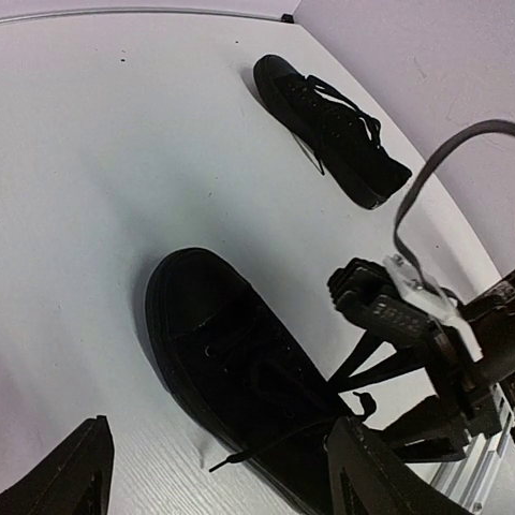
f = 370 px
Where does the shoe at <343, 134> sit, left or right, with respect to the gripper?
Right.
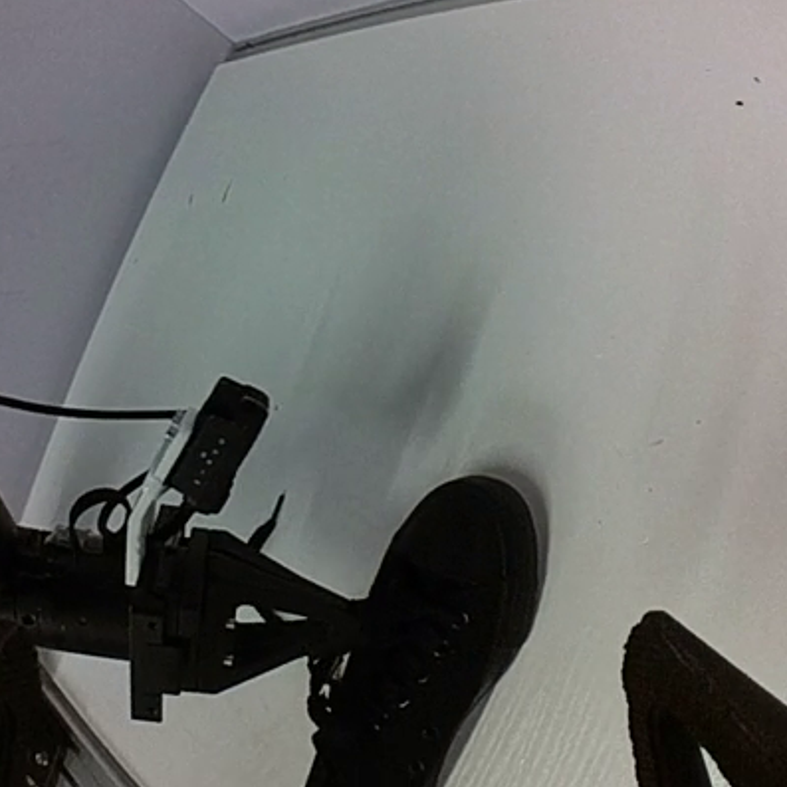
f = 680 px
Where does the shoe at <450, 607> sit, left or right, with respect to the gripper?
Right.
